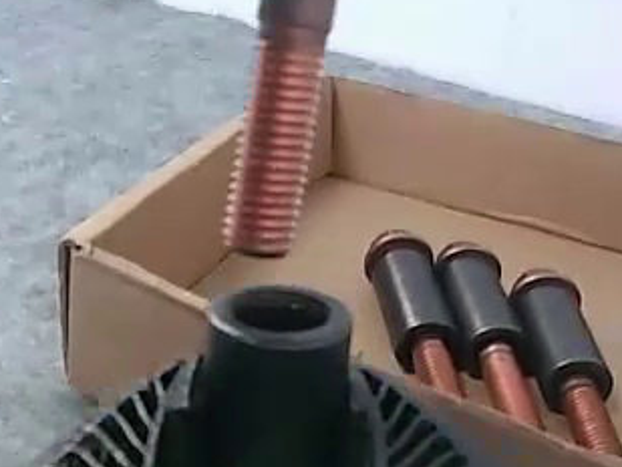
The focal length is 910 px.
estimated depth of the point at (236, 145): 11 inches
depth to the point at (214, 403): 4 inches
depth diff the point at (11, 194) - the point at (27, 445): 4 inches
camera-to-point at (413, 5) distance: 18 inches
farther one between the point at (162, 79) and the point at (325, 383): the point at (162, 79)
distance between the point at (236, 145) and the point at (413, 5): 9 inches
